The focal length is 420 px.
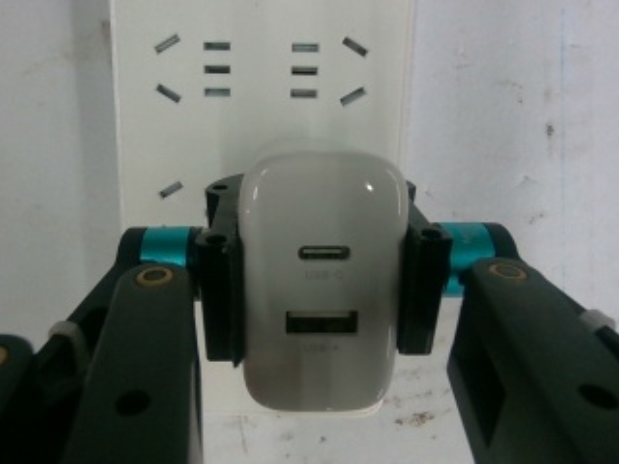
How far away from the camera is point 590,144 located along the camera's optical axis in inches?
6.38

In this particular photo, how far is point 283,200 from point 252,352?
0.033 meters

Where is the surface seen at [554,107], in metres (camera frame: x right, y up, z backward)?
(0.087, 0.045, -0.158)

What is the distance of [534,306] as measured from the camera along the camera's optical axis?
6.8cm

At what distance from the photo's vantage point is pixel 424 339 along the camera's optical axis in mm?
89

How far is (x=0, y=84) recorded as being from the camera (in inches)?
5.57

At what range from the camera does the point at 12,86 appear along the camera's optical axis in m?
0.142

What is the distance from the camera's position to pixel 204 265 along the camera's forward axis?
79mm

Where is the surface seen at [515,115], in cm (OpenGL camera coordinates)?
(7.4, 4.2, -15.8)

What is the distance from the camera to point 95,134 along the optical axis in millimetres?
148

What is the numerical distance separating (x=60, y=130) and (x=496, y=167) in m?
0.161

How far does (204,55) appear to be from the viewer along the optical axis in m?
0.118

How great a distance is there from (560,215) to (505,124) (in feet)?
0.135

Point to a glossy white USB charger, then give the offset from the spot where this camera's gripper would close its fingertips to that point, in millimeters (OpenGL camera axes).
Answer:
(322, 281), offset (4, -3, 28)

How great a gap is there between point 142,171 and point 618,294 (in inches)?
7.23

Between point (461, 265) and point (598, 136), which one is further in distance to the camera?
point (598, 136)

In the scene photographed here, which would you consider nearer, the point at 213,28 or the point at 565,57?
the point at 213,28

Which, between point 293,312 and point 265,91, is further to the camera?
point 265,91
